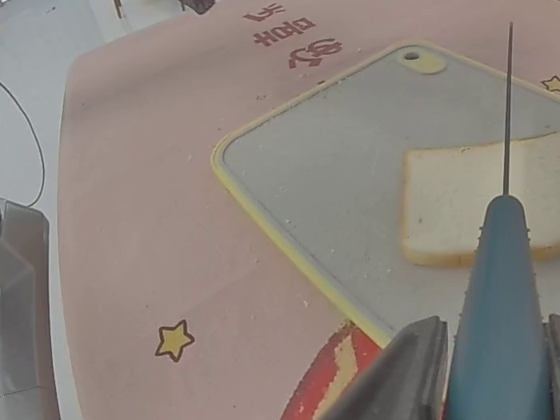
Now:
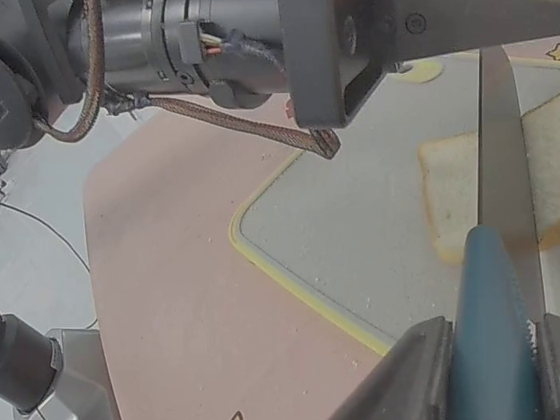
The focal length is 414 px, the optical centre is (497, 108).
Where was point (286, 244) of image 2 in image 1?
[265, 182]
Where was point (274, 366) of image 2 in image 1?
[228, 288]
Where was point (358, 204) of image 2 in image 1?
[341, 165]
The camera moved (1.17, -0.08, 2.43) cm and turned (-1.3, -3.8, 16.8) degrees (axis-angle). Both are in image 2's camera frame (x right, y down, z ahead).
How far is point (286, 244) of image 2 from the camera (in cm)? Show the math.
Match in image 1: (265, 182)
Lens distortion: too large to triangulate
Depth by eye ≈ 20.5 cm
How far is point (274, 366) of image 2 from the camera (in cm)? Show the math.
Match in image 1: (228, 288)
Lens distortion: too large to triangulate
Depth by eye ≈ 15.2 cm
